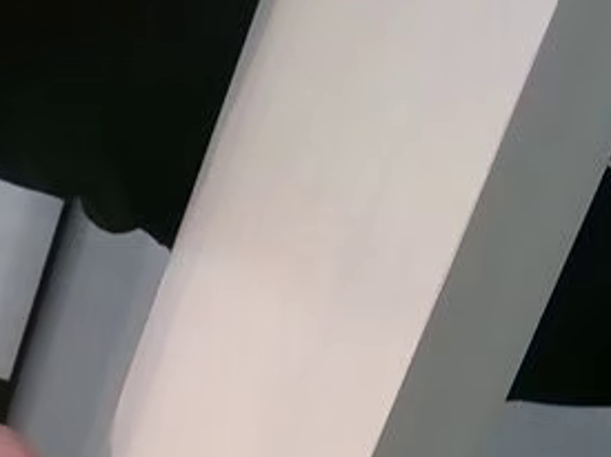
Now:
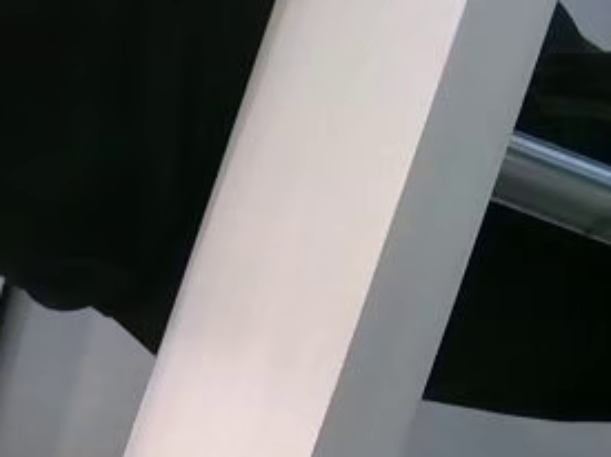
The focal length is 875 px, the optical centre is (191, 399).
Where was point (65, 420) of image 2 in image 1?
[102, 388]
